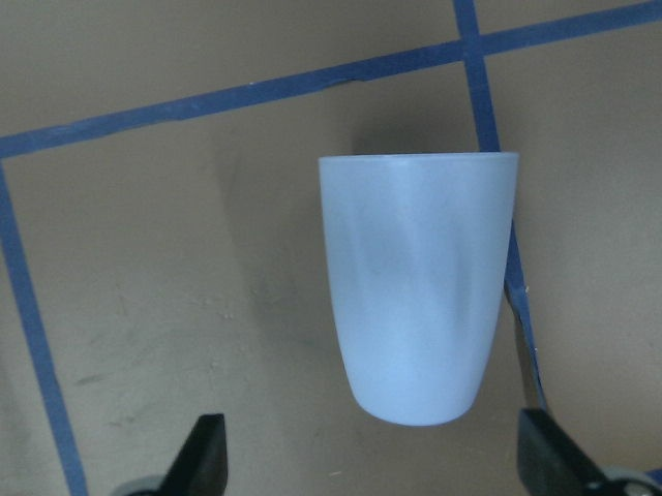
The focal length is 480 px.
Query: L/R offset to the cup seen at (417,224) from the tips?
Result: Right 1.7 cm
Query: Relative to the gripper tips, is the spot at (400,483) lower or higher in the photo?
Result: Lower
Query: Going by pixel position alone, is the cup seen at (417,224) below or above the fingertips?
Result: Above
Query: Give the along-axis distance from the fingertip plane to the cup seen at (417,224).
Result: Around 1.3 cm
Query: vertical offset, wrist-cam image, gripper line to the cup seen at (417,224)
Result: Up 6.6 cm
